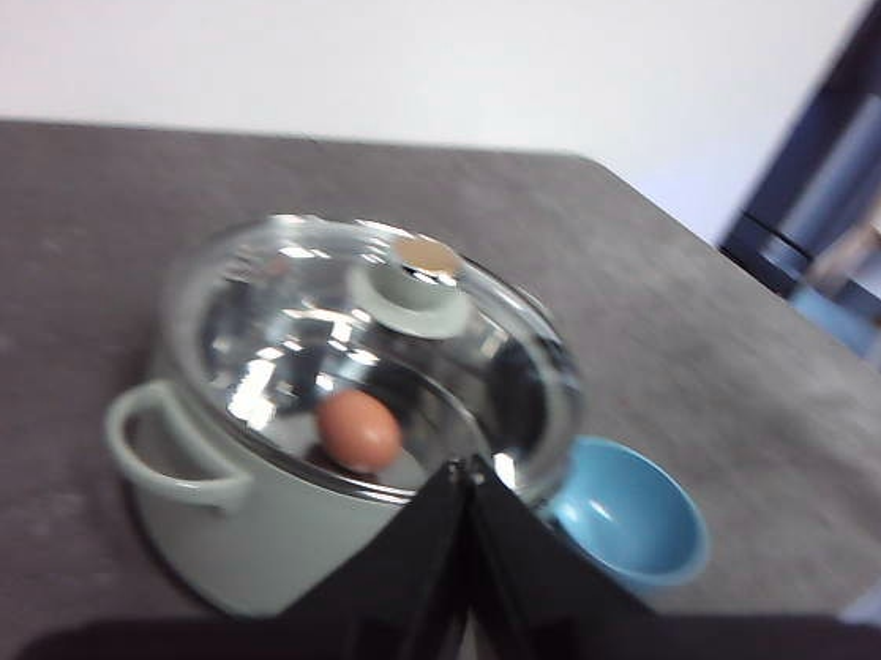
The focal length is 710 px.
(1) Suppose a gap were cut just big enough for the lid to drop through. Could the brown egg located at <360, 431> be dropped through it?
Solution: Yes.
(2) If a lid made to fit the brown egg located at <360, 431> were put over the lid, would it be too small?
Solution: Yes.
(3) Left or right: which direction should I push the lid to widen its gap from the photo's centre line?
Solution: Left.
